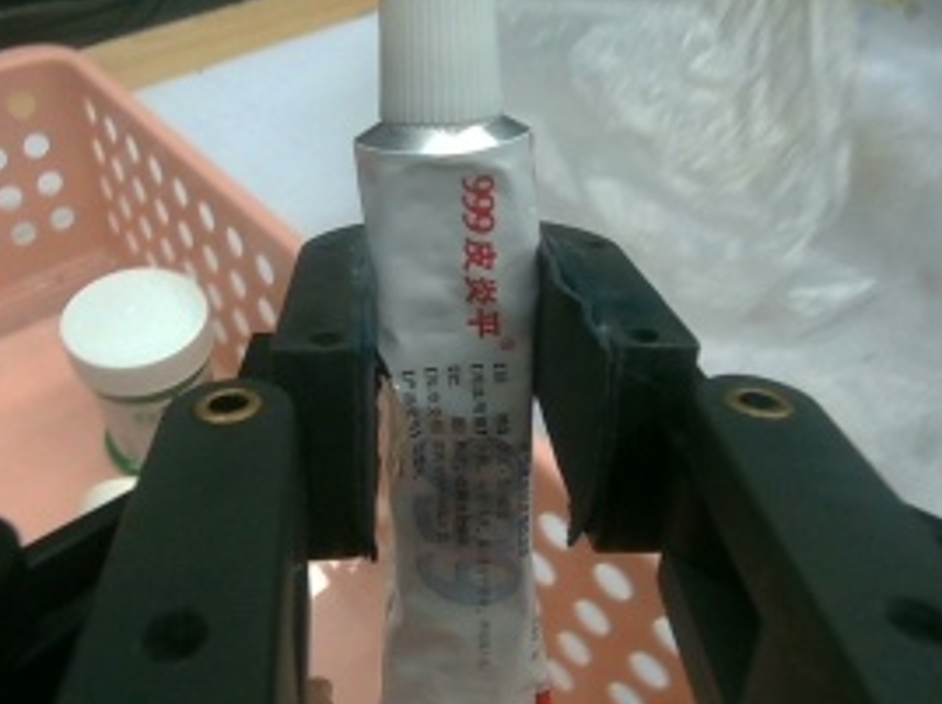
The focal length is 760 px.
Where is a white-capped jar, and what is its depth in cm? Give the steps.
Position in the image: (138, 316)
Endpoints: (92, 385), (212, 335)
Apparent span = sqrt((212 - 92)^2 + (385 - 335)^2) = 130 px
Physical span ≈ 3.4 cm
Depth = focal length * physical span / apparent span = 760 * 3.4 / 130 = 19.9 cm
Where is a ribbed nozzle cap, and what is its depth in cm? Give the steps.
Position in the image: (442, 50)
Endpoints: (384, 51), (496, 47)
Apparent span = sqrt((496 - 384)^2 + (51 - 47)^2) = 112 px
Physical span ≈ 1.5 cm
Depth = focal length * physical span / apparent span = 760 * 1.5 / 112 = 10.2 cm
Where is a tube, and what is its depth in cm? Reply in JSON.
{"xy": [446, 176], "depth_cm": 9.7}
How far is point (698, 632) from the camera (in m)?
0.074
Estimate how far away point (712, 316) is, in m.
0.302
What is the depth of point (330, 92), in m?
0.405
